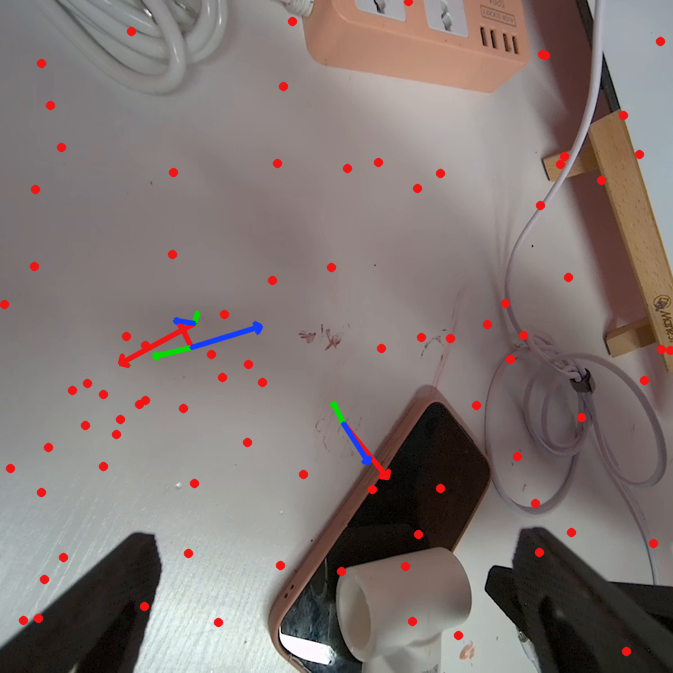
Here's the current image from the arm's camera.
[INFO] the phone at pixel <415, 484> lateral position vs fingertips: 0.046 m right
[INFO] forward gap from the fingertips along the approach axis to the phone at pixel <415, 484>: 0.100 m
